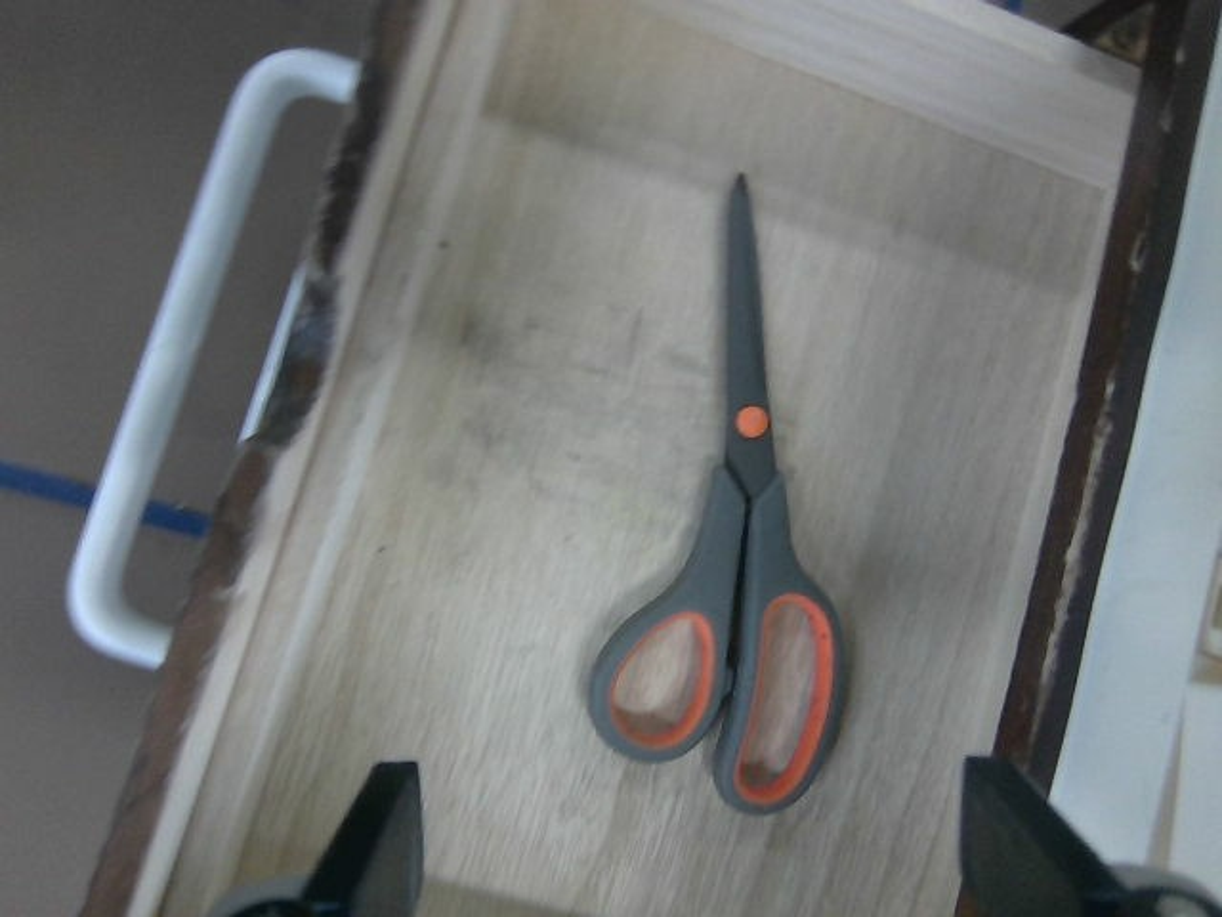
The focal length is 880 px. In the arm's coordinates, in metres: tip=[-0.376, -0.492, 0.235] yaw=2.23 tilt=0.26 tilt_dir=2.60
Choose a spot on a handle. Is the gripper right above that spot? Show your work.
Handle: pixel (287, 77)
Spot straight below the gripper: (564, 643)
Gap right in the picture ≈ -0.077 m
Gap up in the picture ≈ 0.158 m
Picture right, in the arm's axes = (cos(yaw), sin(yaw)) = (cos(2.23), sin(2.23)) = (-0.612, 0.790)
Picture up, in the arm's axes = (-sin(yaw), cos(yaw)) = (-0.790, -0.612)
Move = gap right * picture right + gap up * picture up = -0.077 * (-0.612, 0.790) + 0.158 * (-0.790, -0.612) = (-0.078, -0.158) m
New position = tip + move = (-0.376, -0.492) + (-0.078, -0.158) = (-0.454, -0.650) m
Distance to move = sqrt((-0.078)^2 + (-0.158)^2) = 0.176 m
Lined up (within 0.02 m)? 0.176 >= 0.02, so no
